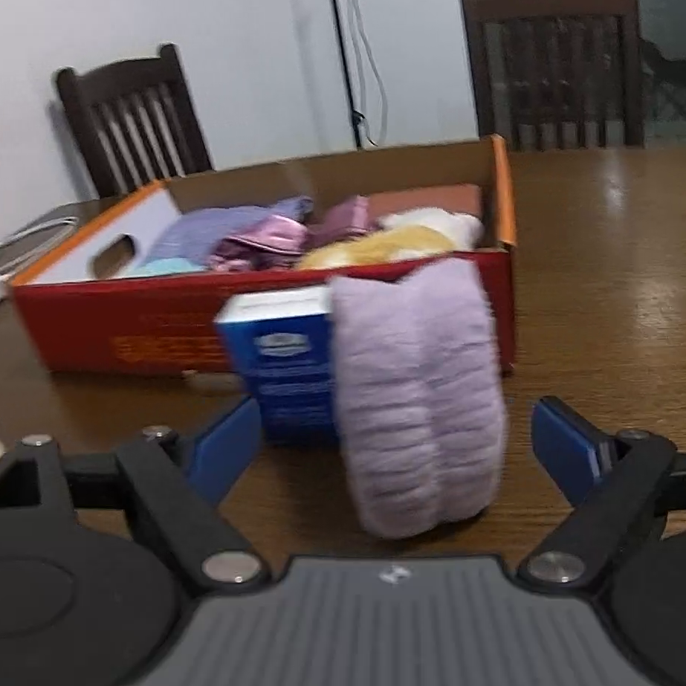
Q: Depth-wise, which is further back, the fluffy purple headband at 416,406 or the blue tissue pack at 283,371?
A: blue tissue pack
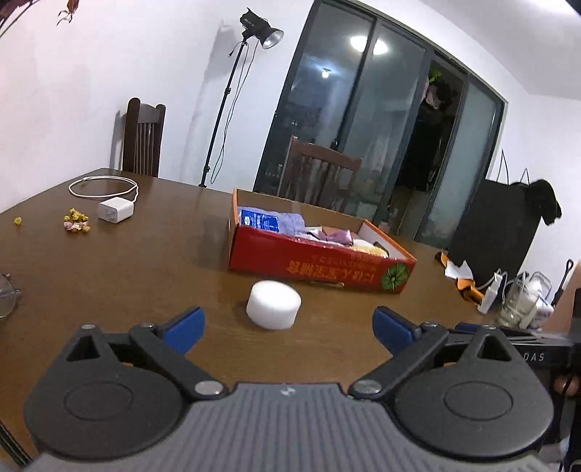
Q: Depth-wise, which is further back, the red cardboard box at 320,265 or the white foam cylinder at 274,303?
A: red cardboard box
